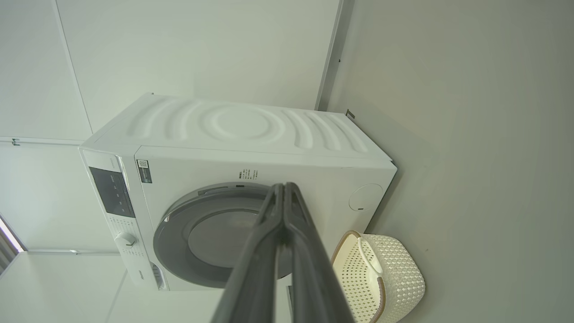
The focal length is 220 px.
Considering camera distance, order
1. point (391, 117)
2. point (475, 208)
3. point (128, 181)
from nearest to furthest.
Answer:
point (475, 208) → point (128, 181) → point (391, 117)

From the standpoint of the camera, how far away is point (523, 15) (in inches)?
13.92

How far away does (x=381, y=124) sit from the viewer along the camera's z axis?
2.422ft

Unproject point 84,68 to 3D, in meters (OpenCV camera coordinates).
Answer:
(-0.843, -0.380, 0.901)

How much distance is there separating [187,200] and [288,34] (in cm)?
81.6

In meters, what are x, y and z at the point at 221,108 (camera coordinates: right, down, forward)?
(-0.210, -0.168, 0.732)

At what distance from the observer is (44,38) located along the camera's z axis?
32.49 inches

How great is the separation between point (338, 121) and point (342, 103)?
238 millimetres

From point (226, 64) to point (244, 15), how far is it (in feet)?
0.696

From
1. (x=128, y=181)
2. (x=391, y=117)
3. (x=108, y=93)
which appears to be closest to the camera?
(x=128, y=181)

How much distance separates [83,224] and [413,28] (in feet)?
6.161

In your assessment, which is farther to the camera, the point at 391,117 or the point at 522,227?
the point at 391,117

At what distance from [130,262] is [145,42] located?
2.731 feet

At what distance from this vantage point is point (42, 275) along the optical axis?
123.5 cm

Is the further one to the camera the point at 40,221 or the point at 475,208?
the point at 40,221

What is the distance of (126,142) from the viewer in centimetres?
49.0

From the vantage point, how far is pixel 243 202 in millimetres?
540

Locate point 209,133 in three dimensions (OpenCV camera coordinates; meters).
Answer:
(-0.200, -0.069, 0.583)

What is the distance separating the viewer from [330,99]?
1.178 meters

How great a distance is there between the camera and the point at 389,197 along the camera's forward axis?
667 mm

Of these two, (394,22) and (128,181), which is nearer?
(128,181)

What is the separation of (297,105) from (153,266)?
88.3cm

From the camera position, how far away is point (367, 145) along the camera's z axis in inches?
27.84
